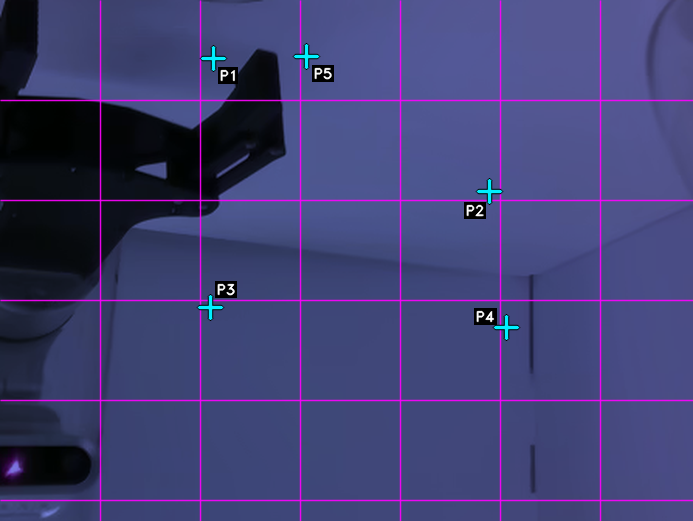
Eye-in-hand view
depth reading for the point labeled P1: 51 centimeters
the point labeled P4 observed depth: 93 centimeters
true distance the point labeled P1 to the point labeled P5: 5 centimeters
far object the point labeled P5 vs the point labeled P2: The point labeled P2
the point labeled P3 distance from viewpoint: 87 centimeters
